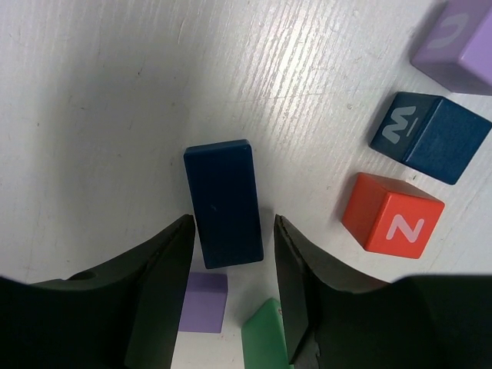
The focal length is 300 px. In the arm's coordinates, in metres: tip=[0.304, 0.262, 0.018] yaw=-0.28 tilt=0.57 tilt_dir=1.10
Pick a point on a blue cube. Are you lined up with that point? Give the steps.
Blue cube: at (430, 137)
Spot straight below the gripper: (233, 222)
Offset right in the image: about 0.078 m
Offset up in the image: about 0.045 m
Image right, in the arm's axes = (cos(yaw), sin(yaw)) = (cos(-0.28), sin(-0.28)) = (0.961, -0.276)
Image up, in the arm's axes = (-sin(yaw), cos(yaw)) = (0.276, 0.961)
Move = offset right * image right + offset up * image up = 0.078 * (0.961, -0.276) + 0.045 * (0.276, 0.961) = (0.087, 0.022) m
Target = tip + move = (0.304, 0.262) + (0.087, 0.022) = (0.391, 0.284) m
Length of the move = sqrt(0.087^2 + 0.022^2) = 0.090 m
Lined up (within 0.02 m)? 0.090 >= 0.02, so no
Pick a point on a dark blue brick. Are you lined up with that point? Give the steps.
Dark blue brick: at (225, 204)
Spot straight below the gripper: (233, 222)
Offset right in the image: about -0.005 m
Offset up in the image: about 0.013 m
Image right, in the arm's axes = (cos(yaw), sin(yaw)) = (cos(-0.28), sin(-0.28)) = (0.961, -0.276)
Image up, in the arm's axes = (-sin(yaw), cos(yaw)) = (0.276, 0.961)
Move = offset right * image right + offset up * image up = -0.005 * (0.961, -0.276) + 0.013 * (0.276, 0.961) = (-0.001, 0.014) m
Target = tip + move = (0.304, 0.262) + (-0.001, 0.014) = (0.303, 0.276) m
Length of the move = sqrt((-0.001)^2 + 0.014^2) = 0.014 m
Lined up (within 0.02 m)? 0.014 < 0.02, so yes
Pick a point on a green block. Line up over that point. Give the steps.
Green block: at (265, 338)
Spot straight below the gripper: (233, 222)
Offset right in the image: about 0.015 m
Offset up in the image: about -0.061 m
Image right, in the arm's axes = (cos(yaw), sin(yaw)) = (cos(-0.28), sin(-0.28)) = (0.961, -0.276)
Image up, in the arm's axes = (-sin(yaw), cos(yaw)) = (0.276, 0.961)
Move = offset right * image right + offset up * image up = 0.015 * (0.961, -0.276) + (-0.061) * (0.276, 0.961) = (-0.002, -0.063) m
Target = tip + move = (0.304, 0.262) + (-0.002, -0.063) = (0.302, 0.199) m
Length of the move = sqrt((-0.002)^2 + (-0.063)^2) = 0.063 m
Lined up to begin with (within 0.02 m)? 0.063 >= 0.02, so no
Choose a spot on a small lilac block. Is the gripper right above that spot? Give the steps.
Small lilac block: at (204, 302)
Spot straight below the gripper: (233, 222)
Offset right in the image: about -0.016 m
Offset up in the image: about -0.042 m
Image right, in the arm's axes = (cos(yaw), sin(yaw)) = (cos(-0.28), sin(-0.28)) = (0.961, -0.276)
Image up, in the arm's axes = (-sin(yaw), cos(yaw)) = (0.276, 0.961)
Move = offset right * image right + offset up * image up = -0.016 * (0.961, -0.276) + (-0.042) * (0.276, 0.961) = (-0.027, -0.036) m
Target = tip + move = (0.304, 0.262) + (-0.027, -0.036) = (0.277, 0.226) m
Length of the move = sqrt((-0.027)^2 + (-0.036)^2) = 0.045 m
Lined up (within 0.02 m)? 0.045 >= 0.02, so no
